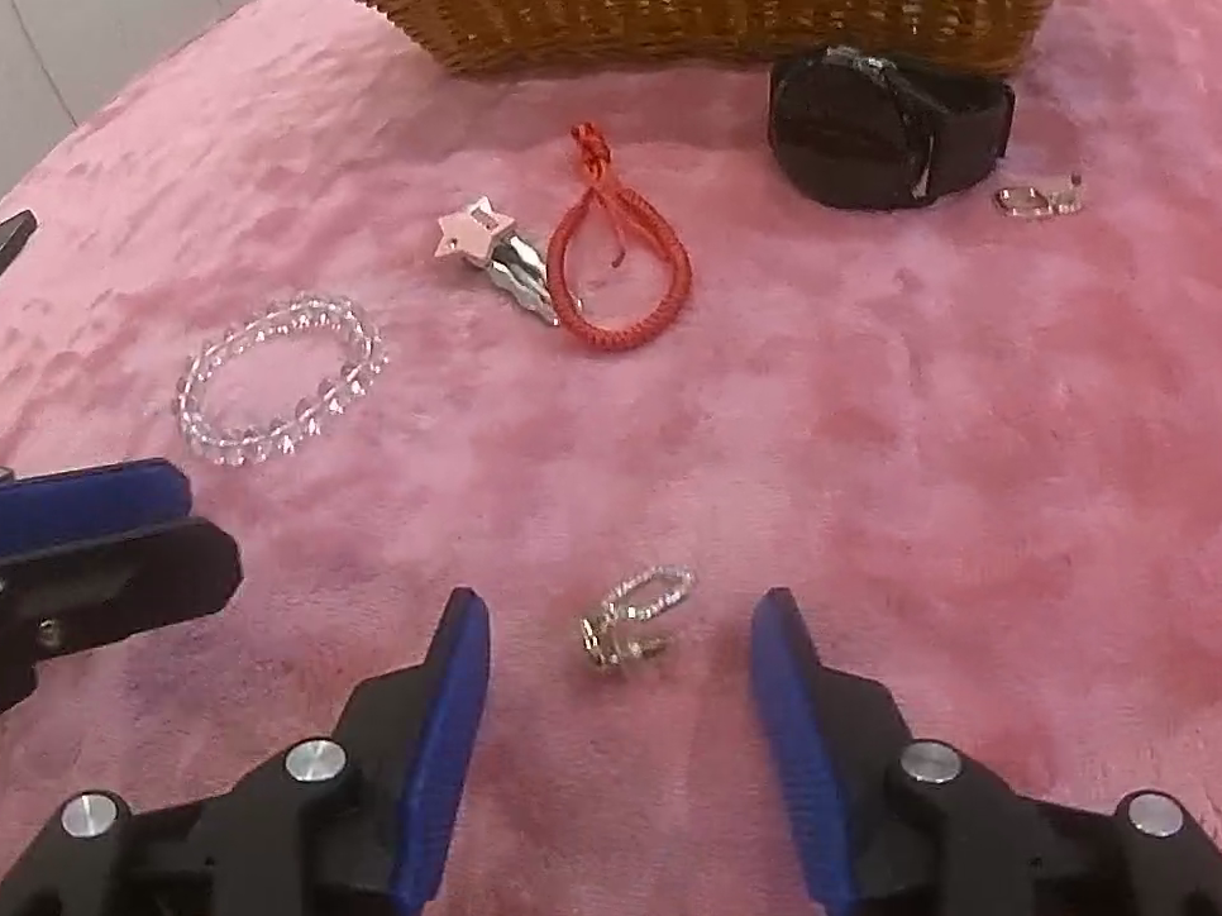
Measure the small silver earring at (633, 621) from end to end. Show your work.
True span ≈ 2.0 cm
Opposite edges: (583, 647), (689, 594)
Apparent span = √((689 - 583)² + (647 - 594)²) = 119 px
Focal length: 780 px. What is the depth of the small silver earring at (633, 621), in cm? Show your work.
Distance from the camera = focal length · true span / apparent span = 780 · 2.0 / 119 = 13.1 cm
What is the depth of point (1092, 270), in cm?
16.1
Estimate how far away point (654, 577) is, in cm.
13.3
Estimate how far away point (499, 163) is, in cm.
24.0
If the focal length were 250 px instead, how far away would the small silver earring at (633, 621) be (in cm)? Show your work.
Distance from the camera = focal length · true span / apparent span = 250 · 2.0 / 119 = 4.2 cm
